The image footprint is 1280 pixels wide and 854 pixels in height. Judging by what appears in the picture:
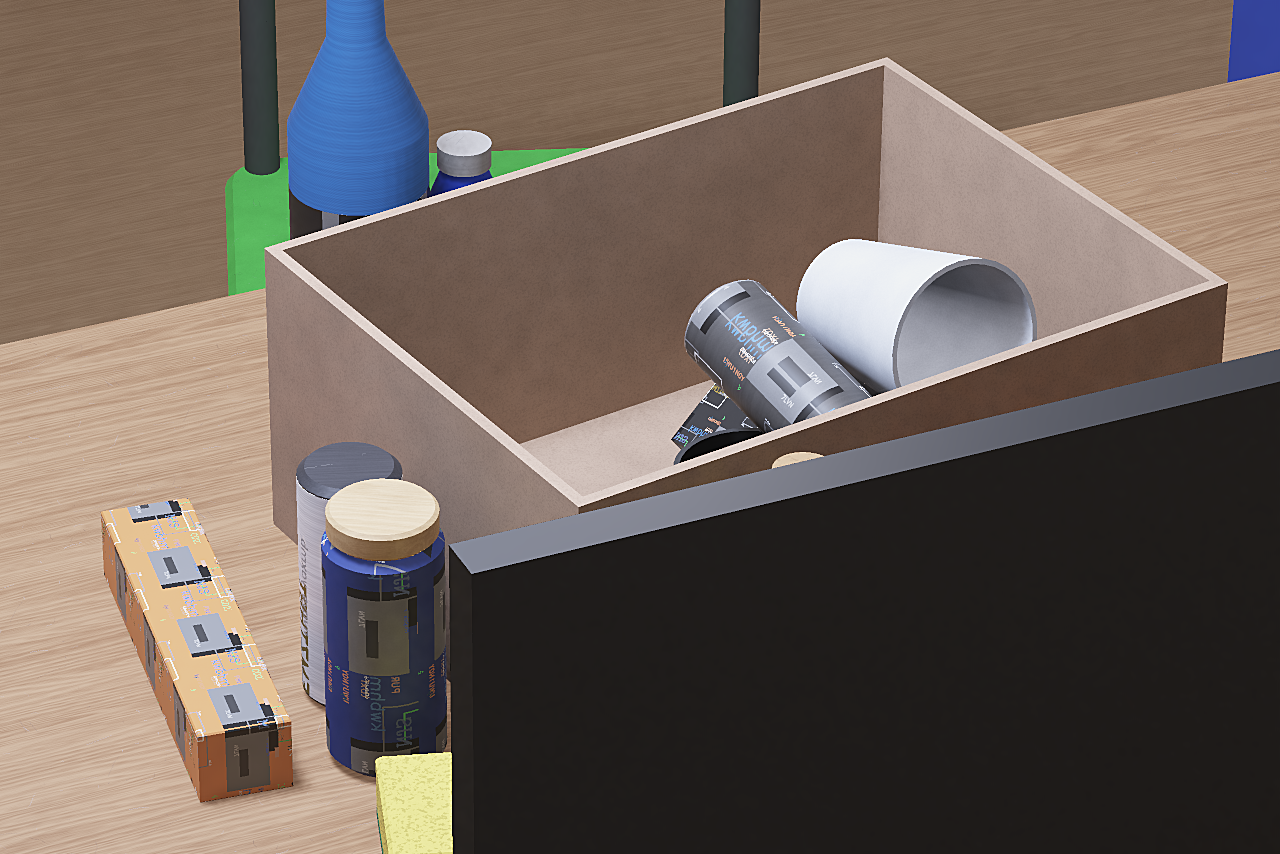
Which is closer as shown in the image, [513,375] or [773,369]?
[773,369]

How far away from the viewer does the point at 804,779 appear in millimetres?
1874

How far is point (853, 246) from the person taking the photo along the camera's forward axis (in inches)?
107.39

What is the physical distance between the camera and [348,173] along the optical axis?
9.109 ft

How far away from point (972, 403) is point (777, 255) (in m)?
0.32

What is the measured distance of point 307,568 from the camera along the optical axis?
2.62 meters

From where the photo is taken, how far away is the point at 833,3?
541.2cm

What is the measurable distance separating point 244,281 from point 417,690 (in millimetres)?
1439

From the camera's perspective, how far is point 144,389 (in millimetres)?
2925

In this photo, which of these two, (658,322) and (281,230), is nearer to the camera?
(658,322)

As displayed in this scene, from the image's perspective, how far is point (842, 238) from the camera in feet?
9.65

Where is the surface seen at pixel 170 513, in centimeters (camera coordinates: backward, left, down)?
(-273.9, 24.6, 4.5)

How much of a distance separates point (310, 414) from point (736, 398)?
0.742 ft

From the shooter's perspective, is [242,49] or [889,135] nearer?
[889,135]

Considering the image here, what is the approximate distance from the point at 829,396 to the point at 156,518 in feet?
1.20

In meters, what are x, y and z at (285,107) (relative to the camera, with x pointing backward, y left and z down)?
(-5.205, 0.353, -0.318)

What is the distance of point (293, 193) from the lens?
110.55 inches
